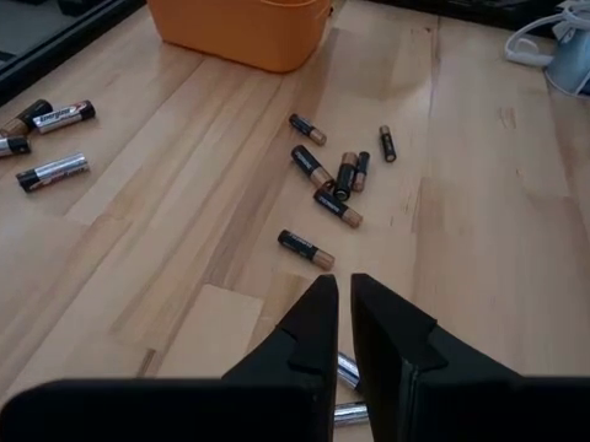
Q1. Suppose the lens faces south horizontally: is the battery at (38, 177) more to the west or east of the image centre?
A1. East.

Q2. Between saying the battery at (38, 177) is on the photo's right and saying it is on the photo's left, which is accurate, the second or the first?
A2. The second.

